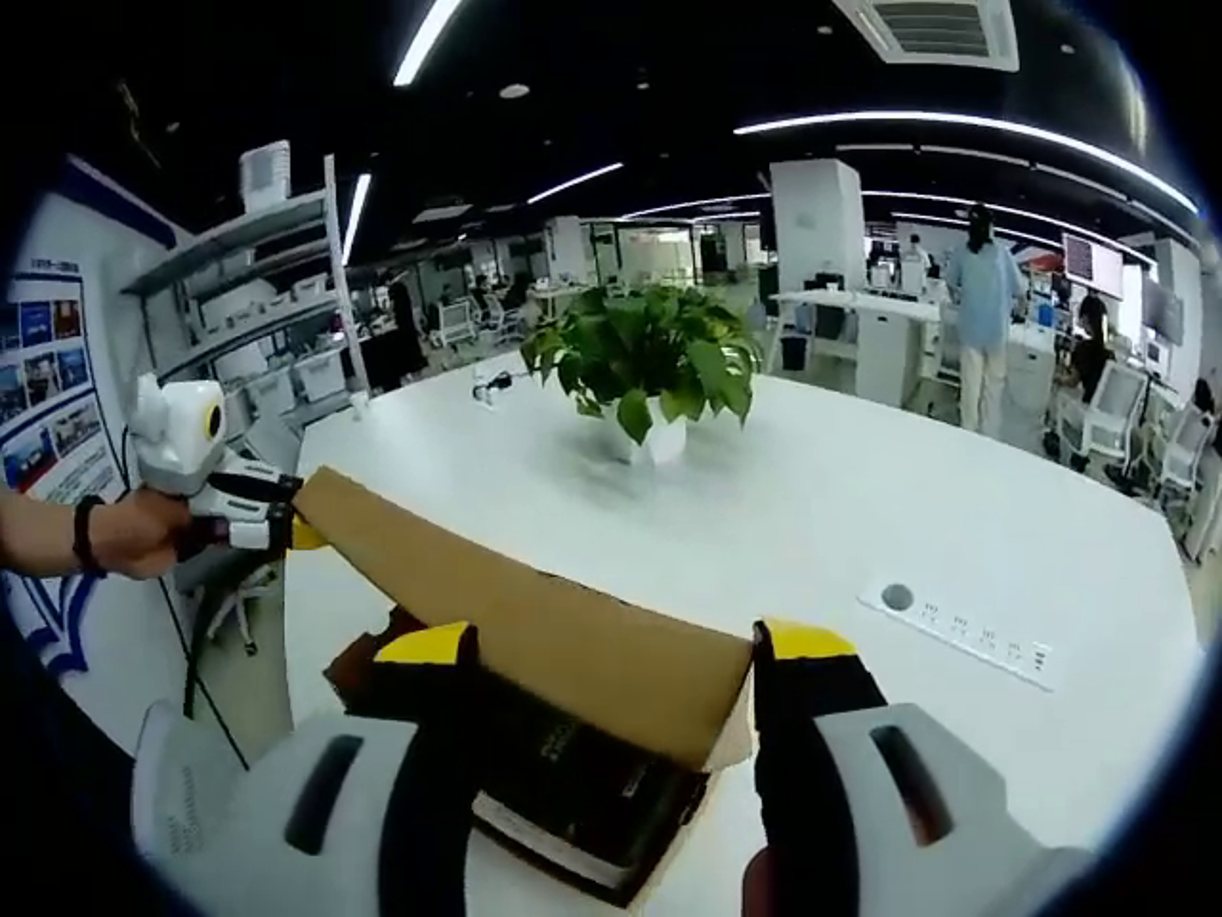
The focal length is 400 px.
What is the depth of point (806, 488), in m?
0.55
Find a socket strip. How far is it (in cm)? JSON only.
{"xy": [927, 612], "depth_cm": 30.9}
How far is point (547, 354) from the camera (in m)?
0.61
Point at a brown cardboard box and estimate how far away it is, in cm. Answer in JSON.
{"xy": [655, 679], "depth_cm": 9.4}
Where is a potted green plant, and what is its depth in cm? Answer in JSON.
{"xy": [655, 358], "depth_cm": 54.3}
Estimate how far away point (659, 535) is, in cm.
50.9
